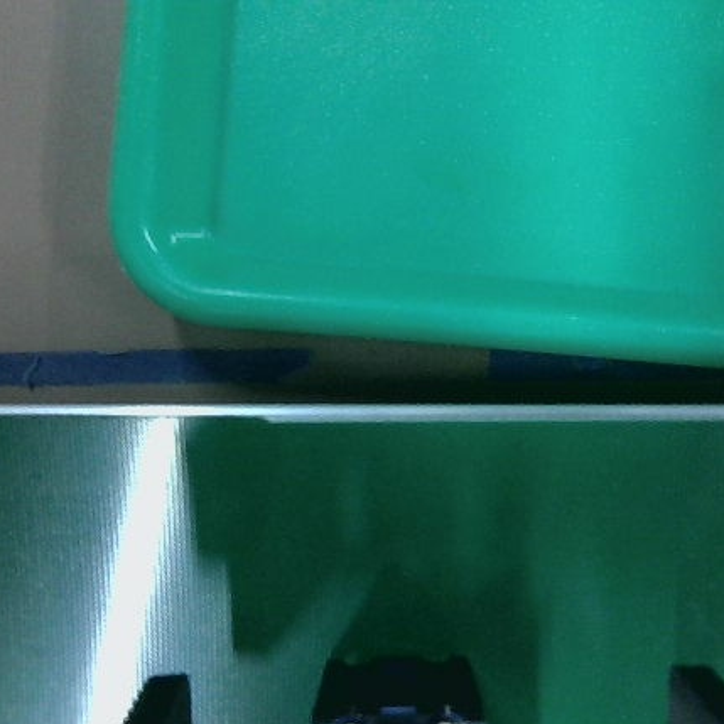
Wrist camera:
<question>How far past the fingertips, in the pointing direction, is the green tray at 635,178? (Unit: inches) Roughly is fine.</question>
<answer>3</answer>
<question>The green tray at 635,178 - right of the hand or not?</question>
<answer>Yep.</answer>
